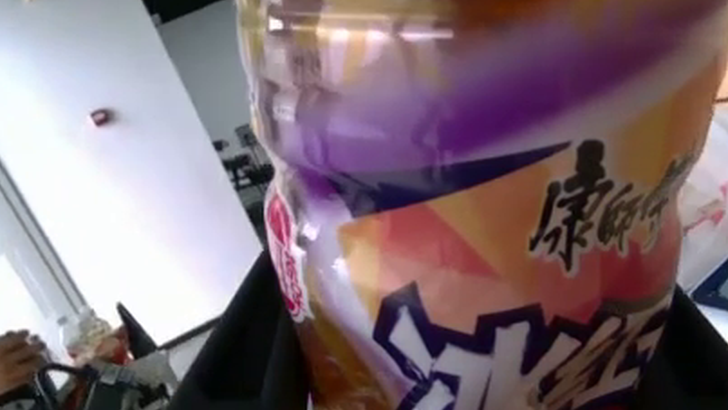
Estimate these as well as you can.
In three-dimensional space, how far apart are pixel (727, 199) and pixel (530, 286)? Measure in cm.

Around 46.4 cm.

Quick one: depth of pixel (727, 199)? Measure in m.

It's 0.448 m away.

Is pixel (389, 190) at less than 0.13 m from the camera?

yes

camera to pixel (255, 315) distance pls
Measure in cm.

Pixel (255, 315) sits about 9.3 cm away.

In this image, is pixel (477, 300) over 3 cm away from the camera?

yes

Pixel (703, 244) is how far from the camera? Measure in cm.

I'd estimate 42.8 cm.

